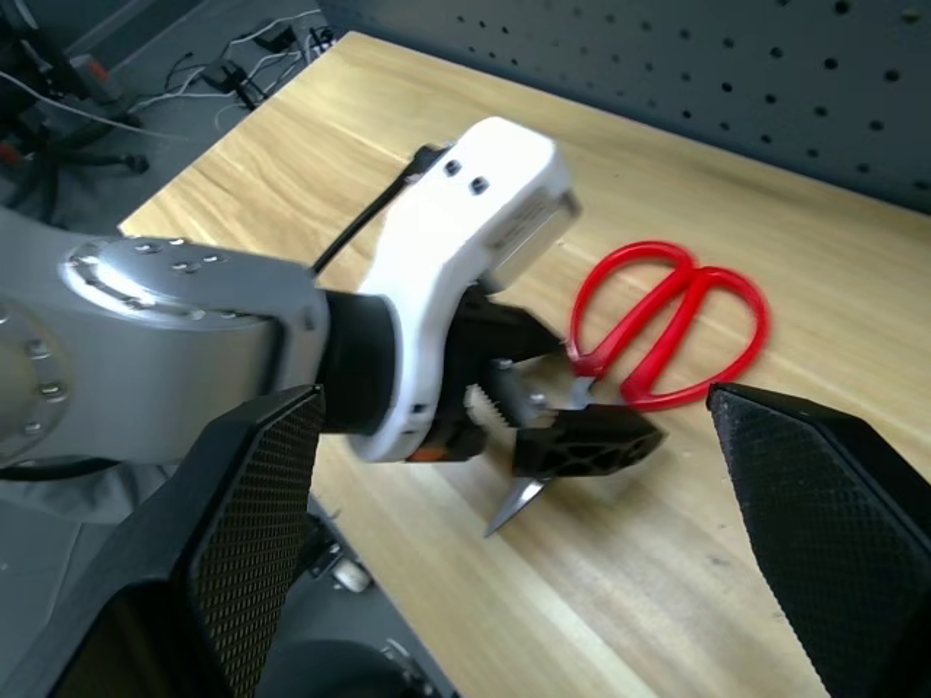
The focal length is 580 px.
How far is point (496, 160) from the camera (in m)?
0.176
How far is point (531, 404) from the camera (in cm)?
20.2
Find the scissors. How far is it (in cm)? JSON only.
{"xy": [690, 279], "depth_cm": 29.0}
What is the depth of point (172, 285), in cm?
14.6
